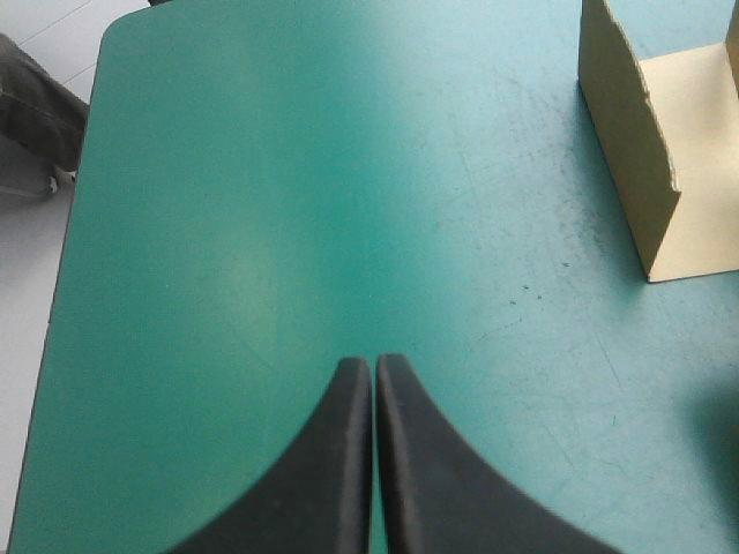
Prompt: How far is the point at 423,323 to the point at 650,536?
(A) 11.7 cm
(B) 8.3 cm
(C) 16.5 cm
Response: (C) 16.5 cm

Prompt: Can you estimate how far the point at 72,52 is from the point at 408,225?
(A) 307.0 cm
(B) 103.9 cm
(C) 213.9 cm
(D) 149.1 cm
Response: (D) 149.1 cm

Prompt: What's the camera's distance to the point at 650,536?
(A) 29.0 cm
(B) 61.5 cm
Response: (A) 29.0 cm

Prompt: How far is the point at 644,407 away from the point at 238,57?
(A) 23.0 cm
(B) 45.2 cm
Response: (B) 45.2 cm

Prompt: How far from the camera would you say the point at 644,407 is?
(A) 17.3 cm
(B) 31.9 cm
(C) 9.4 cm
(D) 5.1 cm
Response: (B) 31.9 cm

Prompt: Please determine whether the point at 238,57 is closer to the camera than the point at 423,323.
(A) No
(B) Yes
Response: (A) No

